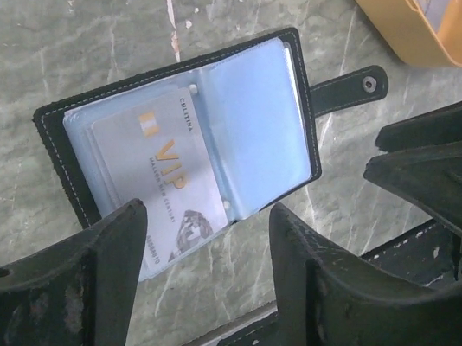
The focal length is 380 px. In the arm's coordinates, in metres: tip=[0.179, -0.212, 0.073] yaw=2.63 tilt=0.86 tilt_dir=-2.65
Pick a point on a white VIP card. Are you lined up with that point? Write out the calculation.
White VIP card: pixel (148, 137)
Spot straight below the gripper: (158, 179)
Offset right in the image: about -0.006 m
Offset up in the image: about 0.022 m
Image right, in the arm's axes = (cos(yaw), sin(yaw)) = (cos(2.63), sin(2.63)) = (-0.872, 0.490)
Image up, in the arm's axes = (-sin(yaw), cos(yaw)) = (-0.490, -0.872)
Move = offset right * image right + offset up * image up = -0.006 * (-0.872, 0.490) + 0.022 * (-0.490, -0.872) = (-0.006, -0.022) m
Goal = tip + move = (0.179, -0.212) + (-0.006, -0.022) = (0.173, -0.234) m
Distance to move = sqrt((-0.006)^2 + (-0.022)^2) = 0.023 m
Lined up (within 0.02 m)? 0.023 >= 0.02, so no
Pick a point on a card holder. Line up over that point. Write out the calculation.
Card holder: pixel (189, 138)
Spot straight below the gripper: (158, 179)
Offset right in the image: about 0.017 m
Offset up in the image: about 0.020 m
Image right, in the arm's axes = (cos(yaw), sin(yaw)) = (cos(2.63), sin(2.63)) = (-0.872, 0.490)
Image up, in the arm's axes = (-sin(yaw), cos(yaw)) = (-0.490, -0.872)
Move = offset right * image right + offset up * image up = 0.017 * (-0.872, 0.490) + 0.020 * (-0.490, -0.872) = (-0.025, -0.009) m
Goal = tip + move = (0.179, -0.212) + (-0.025, -0.009) = (0.154, -0.221) m
Distance to move = sqrt((-0.025)^2 + (-0.009)^2) = 0.027 m
Lined up already (within 0.02 m)? 0.027 >= 0.02, so no
